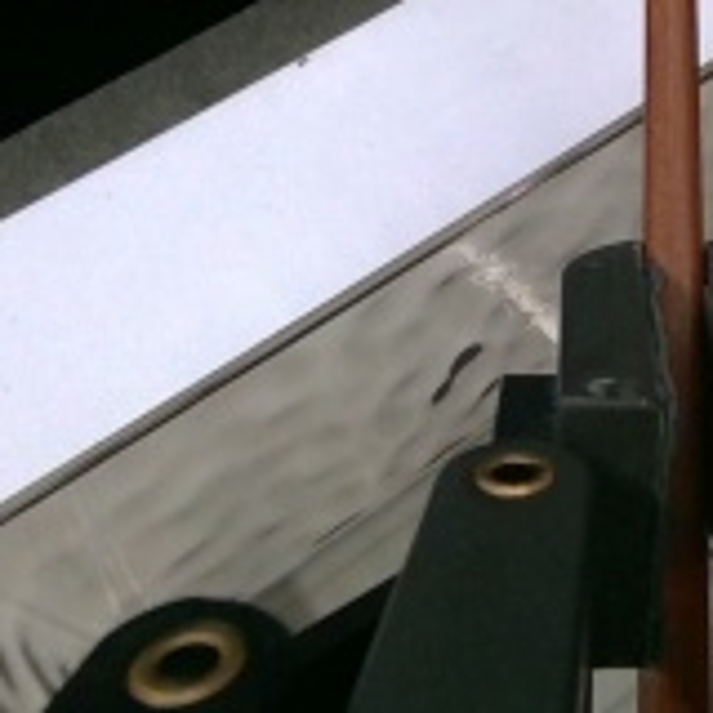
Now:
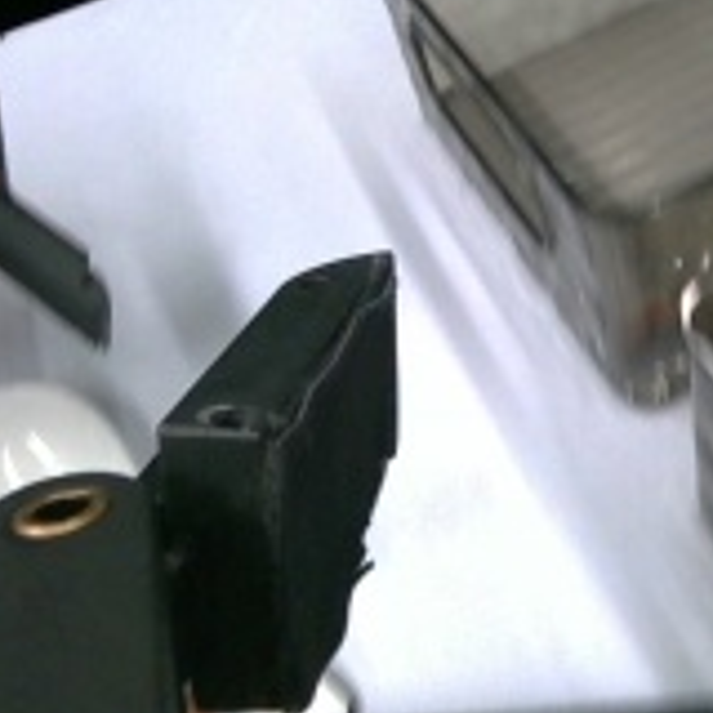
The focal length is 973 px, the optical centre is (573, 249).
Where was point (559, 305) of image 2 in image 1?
out of view
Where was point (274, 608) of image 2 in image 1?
on the gripper
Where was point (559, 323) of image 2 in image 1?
out of view
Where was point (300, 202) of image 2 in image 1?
out of view
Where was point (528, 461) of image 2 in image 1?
out of view
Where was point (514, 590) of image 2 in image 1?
out of view
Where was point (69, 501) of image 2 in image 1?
on the gripper
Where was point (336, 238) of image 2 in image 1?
out of view
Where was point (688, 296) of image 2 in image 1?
out of view
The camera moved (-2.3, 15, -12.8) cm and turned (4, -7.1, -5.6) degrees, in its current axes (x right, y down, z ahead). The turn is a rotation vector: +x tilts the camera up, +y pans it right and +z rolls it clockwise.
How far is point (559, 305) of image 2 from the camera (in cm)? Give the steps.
Same point in image 1: out of view, so can't triangulate
Estimated depth ~ 27.2 cm
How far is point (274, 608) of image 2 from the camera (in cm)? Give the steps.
Same point in image 1: it moves with the camera, so can't triangulate
Estimated depth ~ 6.7 cm
